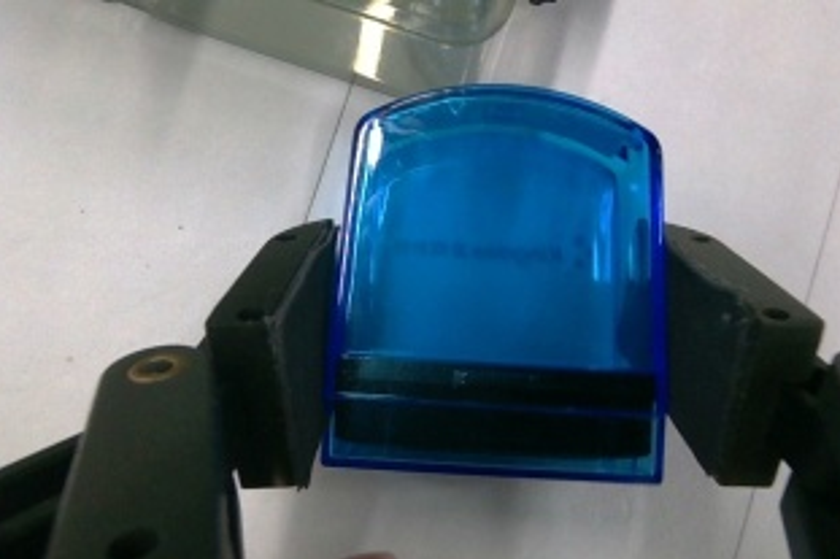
[request] Measure the width of the blue case near (x=498, y=363) from the image. I need it in centimeters. No need to be exact. Just the number.
[reply] 5
